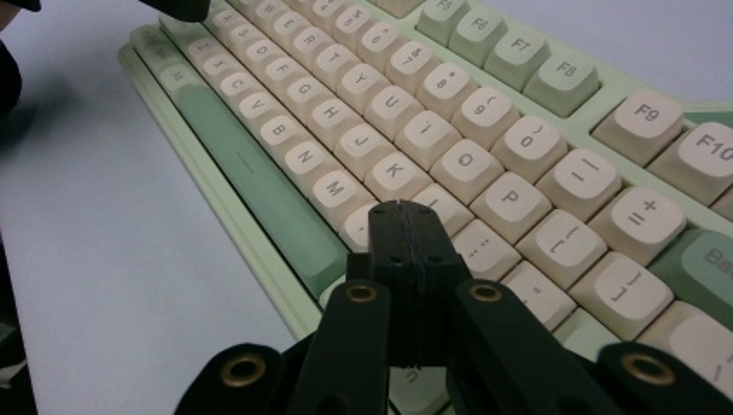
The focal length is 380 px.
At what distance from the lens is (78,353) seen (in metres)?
0.149

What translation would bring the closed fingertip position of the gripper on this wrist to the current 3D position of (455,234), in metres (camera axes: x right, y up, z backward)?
(0.018, -0.002, -0.002)

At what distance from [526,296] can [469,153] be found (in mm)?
49

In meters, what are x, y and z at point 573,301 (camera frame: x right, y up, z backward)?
(0.055, -0.025, -0.099)

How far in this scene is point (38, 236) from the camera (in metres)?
0.183

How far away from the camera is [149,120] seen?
0.210 metres

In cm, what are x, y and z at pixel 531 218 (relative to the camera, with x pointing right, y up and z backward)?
(4.9, -0.3, -11.0)

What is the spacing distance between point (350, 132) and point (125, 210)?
12.2 centimetres

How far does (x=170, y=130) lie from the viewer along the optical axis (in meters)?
0.171

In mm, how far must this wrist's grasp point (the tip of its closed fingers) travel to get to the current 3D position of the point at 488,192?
31

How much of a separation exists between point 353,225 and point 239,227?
46mm

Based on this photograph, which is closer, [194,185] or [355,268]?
[355,268]

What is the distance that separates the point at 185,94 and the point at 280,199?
0.082 meters

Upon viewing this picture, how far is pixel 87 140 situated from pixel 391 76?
0.179 metres

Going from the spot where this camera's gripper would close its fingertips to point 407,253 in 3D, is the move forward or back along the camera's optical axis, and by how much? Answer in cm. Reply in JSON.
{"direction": "back", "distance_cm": 3.7}

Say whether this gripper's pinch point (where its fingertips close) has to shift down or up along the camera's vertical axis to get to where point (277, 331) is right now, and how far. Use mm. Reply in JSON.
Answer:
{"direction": "down", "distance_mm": 39}

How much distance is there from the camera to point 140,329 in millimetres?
149

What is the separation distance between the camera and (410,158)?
5.35 inches

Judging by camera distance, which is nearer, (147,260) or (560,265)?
(560,265)

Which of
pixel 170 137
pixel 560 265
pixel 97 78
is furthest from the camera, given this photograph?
pixel 97 78

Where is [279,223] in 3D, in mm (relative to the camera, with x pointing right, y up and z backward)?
(-30, -6, -129)

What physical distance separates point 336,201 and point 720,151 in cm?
11.0

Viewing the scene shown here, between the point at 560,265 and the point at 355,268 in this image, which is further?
the point at 560,265

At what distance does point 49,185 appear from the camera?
19.9cm

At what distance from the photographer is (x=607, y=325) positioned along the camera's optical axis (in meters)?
0.097

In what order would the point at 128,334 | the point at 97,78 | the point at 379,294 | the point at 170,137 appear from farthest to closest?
the point at 97,78 > the point at 170,137 > the point at 128,334 > the point at 379,294

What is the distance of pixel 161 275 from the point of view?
0.522ft
